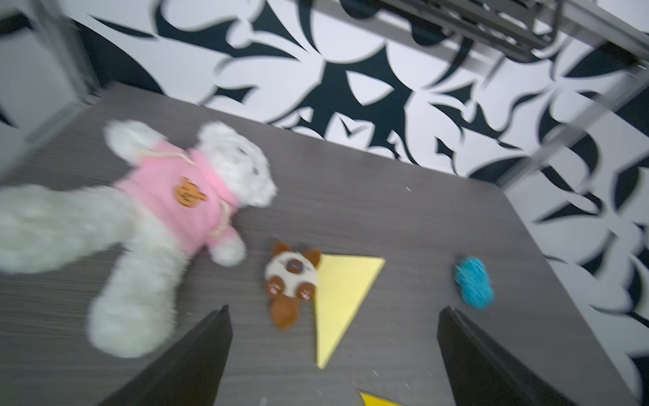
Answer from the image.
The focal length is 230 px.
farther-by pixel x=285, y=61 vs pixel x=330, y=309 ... 0.15 metres
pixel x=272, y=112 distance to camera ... 0.58 metres
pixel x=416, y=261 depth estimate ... 0.47 metres
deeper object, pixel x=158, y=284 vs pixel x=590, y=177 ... pixel x=590, y=177
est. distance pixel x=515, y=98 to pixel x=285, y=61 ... 0.58 metres
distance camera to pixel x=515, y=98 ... 0.58 metres
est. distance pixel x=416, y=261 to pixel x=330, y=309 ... 0.22 metres
